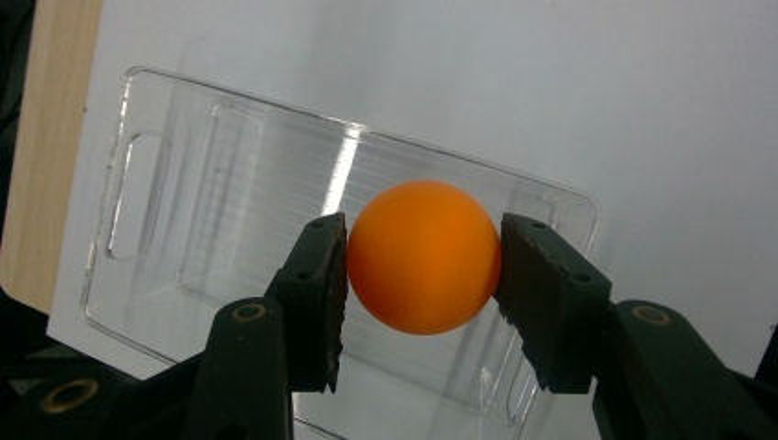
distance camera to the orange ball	8.4 centimeters
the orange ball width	3.5 centimeters
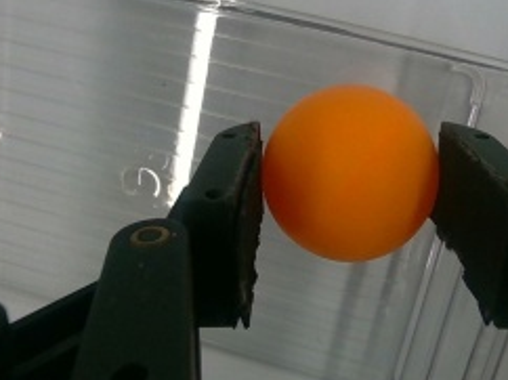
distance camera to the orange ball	8.4 centimeters
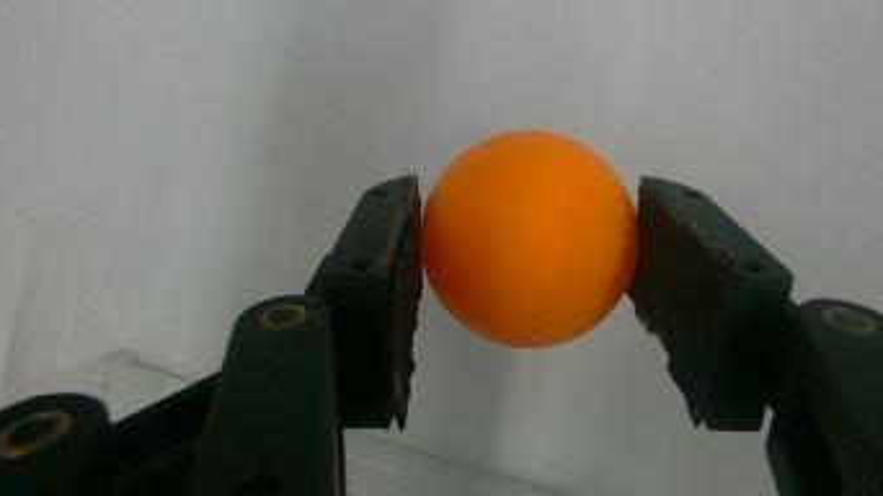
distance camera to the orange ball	8.3 centimeters
